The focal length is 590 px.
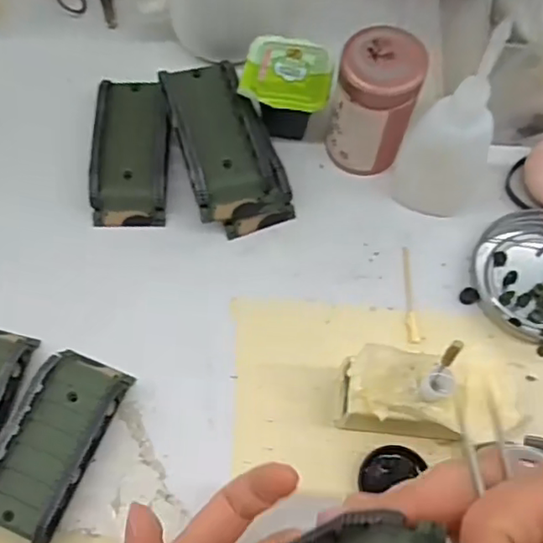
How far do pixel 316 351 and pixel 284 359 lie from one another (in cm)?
1.9

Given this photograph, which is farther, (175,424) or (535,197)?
(535,197)

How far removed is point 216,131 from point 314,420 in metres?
0.175

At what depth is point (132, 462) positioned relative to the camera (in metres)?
0.287

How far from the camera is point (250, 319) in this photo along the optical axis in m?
0.327

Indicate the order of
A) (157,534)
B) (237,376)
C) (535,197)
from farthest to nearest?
(535,197) > (237,376) > (157,534)

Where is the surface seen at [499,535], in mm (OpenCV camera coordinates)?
(57, 66, 139)

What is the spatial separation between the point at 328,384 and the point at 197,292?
0.091 metres

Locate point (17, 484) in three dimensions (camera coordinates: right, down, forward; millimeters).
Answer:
(-126, 105, 268)

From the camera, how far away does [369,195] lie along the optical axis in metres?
0.369

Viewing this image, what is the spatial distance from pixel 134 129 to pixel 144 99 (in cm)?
2.4

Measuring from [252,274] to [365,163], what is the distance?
94mm

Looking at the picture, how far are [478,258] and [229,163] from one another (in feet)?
0.496

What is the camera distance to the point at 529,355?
32.4 centimetres

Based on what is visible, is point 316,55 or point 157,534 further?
point 316,55

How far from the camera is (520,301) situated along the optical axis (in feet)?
1.111

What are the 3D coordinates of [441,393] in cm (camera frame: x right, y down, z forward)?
(7.8, 5.8, 27.1)

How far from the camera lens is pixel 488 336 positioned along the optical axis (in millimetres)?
327

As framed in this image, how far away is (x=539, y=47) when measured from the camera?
1.125ft

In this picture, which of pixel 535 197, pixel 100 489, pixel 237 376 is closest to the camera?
pixel 100 489

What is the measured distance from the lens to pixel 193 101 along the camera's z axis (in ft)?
1.213

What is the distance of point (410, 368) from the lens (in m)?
0.282

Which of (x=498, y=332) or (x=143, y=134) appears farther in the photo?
(x=143, y=134)
